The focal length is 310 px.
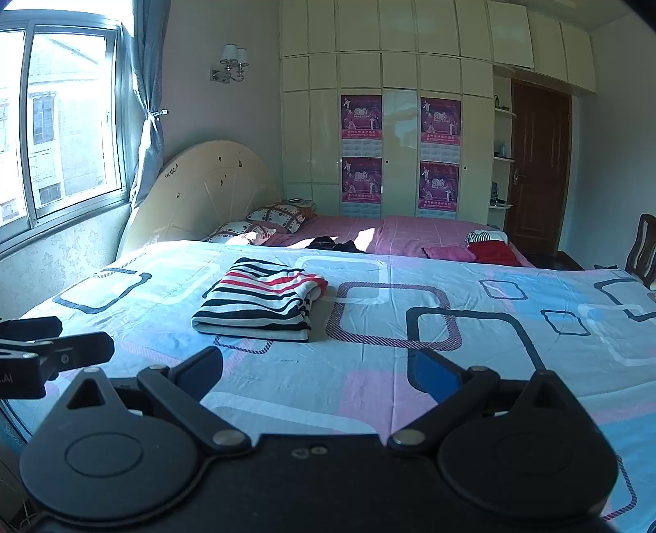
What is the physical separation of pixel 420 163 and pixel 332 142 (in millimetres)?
863

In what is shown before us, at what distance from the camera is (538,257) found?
9.480 ft

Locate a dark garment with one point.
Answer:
(332,245)

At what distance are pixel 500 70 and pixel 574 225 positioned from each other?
1949 mm

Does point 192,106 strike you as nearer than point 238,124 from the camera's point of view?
Yes

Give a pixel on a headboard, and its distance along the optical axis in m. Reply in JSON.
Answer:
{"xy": [205, 193], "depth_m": 1.727}

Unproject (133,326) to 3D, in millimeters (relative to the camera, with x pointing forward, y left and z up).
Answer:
(578, 410, -101)

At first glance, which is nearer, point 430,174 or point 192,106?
point 192,106

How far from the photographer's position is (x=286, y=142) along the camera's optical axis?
2811mm

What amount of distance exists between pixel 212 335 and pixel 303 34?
3.004 m

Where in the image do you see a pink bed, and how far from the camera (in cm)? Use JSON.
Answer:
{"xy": [410, 234], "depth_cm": 189.5}

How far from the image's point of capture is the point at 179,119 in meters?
1.463

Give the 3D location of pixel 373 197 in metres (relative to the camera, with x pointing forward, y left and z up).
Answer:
(2.874, -0.512, 0.803)

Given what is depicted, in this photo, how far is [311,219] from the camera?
2.408 meters

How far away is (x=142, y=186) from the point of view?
121.3cm

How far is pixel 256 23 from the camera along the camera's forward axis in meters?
1.896

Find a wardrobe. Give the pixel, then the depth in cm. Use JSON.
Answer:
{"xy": [390, 123], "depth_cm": 252.1}

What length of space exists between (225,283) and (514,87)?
3.524m

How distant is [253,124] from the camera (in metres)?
2.261

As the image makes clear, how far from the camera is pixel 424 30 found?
1.990 meters

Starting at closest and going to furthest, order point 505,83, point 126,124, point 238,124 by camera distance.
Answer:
point 126,124
point 238,124
point 505,83
